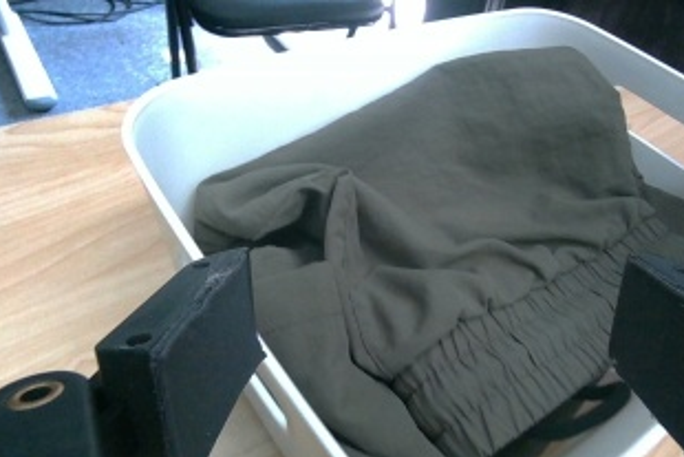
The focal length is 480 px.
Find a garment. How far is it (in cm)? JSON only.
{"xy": [475, 199], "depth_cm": 27.4}
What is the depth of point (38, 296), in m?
0.22
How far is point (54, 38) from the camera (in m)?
1.43
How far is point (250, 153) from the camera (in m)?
0.23
